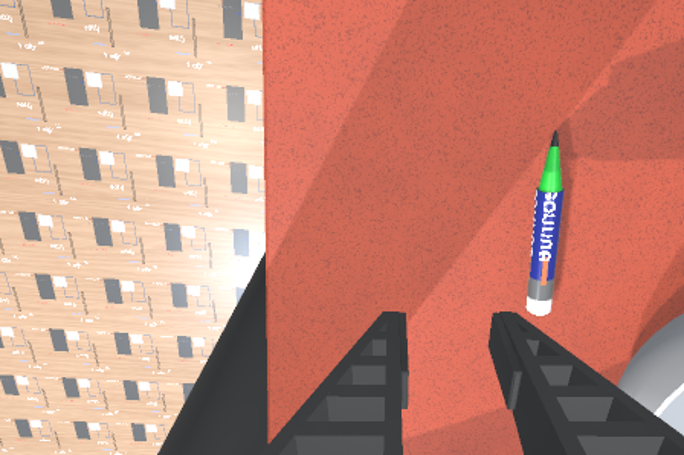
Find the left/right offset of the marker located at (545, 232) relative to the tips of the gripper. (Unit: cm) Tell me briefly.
Around 6.2 cm right.

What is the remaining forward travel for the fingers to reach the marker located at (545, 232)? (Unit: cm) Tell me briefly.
Roughly 9.9 cm ahead of the tips.

